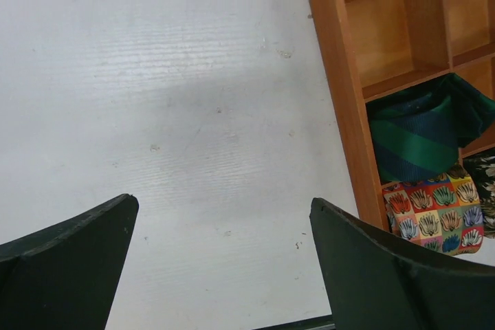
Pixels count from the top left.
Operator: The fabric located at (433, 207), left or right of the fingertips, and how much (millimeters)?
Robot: Right by 183 mm.
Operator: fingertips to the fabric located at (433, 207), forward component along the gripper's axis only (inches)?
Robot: Around 2.3 in.
